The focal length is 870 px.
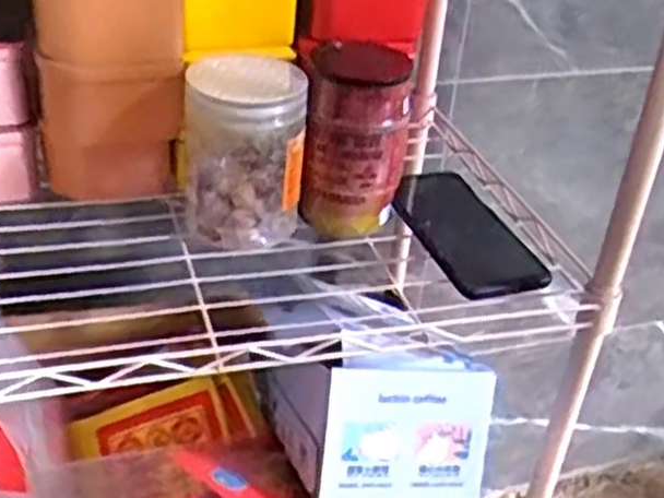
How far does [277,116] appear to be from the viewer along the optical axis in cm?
61.1

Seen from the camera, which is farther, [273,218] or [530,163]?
[530,163]

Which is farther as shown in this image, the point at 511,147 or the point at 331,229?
the point at 511,147

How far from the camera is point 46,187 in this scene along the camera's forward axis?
69.1 cm

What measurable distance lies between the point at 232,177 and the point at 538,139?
533 millimetres

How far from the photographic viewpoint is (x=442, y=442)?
24.85 inches

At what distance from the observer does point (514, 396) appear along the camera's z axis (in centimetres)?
129.4

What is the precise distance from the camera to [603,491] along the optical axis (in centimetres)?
143.0

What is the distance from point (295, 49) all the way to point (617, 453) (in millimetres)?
1036

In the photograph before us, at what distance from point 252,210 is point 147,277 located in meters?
0.093

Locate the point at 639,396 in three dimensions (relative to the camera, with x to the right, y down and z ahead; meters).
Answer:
(0.490, 0.236, 1.398)

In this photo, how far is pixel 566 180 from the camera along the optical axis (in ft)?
3.549

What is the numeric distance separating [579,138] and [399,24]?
453 mm

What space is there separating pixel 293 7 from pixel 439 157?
26.7 centimetres

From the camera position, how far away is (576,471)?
1441 mm

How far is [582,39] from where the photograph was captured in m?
1.039

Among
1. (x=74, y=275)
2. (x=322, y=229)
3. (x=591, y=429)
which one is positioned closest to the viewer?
(x=74, y=275)

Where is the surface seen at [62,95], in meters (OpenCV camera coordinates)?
(-0.195, -0.111, 0.630)

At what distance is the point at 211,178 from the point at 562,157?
583 millimetres

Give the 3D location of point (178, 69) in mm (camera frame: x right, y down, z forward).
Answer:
(-112, -131, 637)

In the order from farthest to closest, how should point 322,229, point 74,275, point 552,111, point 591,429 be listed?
point 591,429
point 552,111
point 322,229
point 74,275

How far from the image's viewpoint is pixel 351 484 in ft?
2.021

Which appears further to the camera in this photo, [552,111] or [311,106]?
[552,111]
